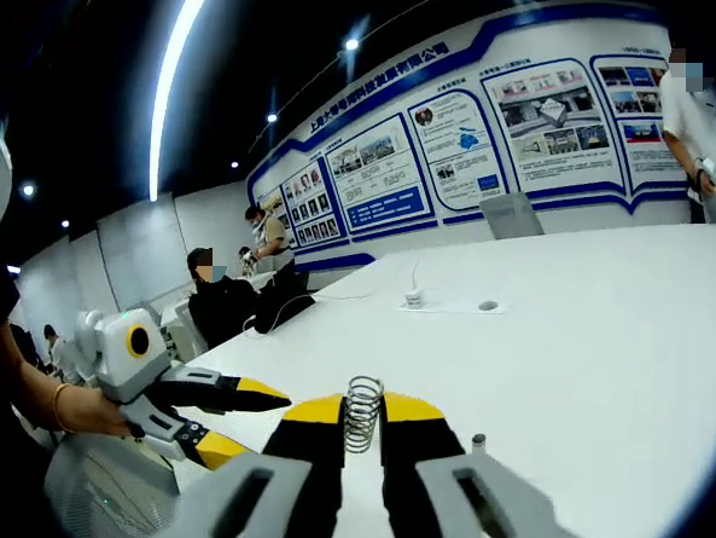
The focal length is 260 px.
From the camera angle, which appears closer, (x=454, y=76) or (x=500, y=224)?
(x=500, y=224)

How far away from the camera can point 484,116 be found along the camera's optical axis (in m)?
1.618

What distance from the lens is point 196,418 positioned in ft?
1.119

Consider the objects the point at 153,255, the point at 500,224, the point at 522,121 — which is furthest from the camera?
the point at 153,255

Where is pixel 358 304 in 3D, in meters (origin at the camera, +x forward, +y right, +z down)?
(0.729, 0.000, 0.101)

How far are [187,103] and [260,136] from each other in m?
1.638

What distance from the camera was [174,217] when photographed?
12.075 feet

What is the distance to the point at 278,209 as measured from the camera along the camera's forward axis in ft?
13.483

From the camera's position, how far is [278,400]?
0.631ft

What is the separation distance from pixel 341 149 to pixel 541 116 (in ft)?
7.131

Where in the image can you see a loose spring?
[362, 415]

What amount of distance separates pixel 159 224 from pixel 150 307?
4.896ft

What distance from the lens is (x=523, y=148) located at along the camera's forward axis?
1521mm

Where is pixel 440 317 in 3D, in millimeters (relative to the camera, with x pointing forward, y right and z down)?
(491, 167, 98)

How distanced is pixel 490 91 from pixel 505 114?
234 millimetres

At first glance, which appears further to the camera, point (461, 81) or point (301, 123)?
point (301, 123)

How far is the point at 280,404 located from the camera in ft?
0.637

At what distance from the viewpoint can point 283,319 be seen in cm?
77.4
